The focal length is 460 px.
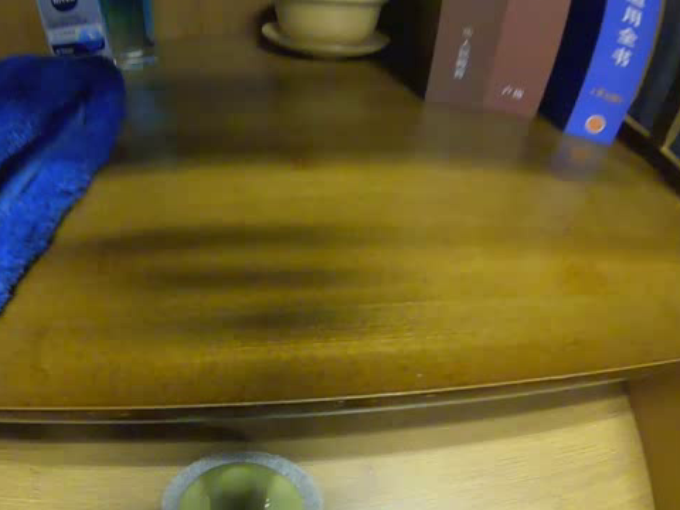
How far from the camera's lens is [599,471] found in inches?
8.66

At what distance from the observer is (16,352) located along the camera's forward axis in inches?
4.35

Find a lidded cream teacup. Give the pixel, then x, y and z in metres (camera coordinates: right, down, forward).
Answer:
[326, 10], at (0.001, -0.182, 0.258)

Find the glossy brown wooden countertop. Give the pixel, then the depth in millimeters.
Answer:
(330,272), 147 millimeters

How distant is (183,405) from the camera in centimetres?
10.6

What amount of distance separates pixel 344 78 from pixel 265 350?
221 millimetres

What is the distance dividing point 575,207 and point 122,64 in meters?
0.295

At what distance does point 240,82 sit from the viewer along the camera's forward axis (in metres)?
0.258

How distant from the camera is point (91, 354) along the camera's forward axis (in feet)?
0.373

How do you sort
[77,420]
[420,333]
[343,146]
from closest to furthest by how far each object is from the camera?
[77,420]
[420,333]
[343,146]

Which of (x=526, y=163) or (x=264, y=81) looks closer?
(x=526, y=163)

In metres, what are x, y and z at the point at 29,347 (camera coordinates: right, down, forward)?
(-0.091, 0.028, 0.112)

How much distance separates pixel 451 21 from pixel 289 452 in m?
0.273

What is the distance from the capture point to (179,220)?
159 mm

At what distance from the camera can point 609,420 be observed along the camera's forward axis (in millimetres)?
246

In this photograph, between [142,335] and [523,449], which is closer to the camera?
[142,335]

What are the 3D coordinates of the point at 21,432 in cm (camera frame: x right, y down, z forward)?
(-17.3, 10.6, 19.2)

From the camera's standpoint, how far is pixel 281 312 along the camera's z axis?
0.133 metres

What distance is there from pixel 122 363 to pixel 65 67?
0.140m
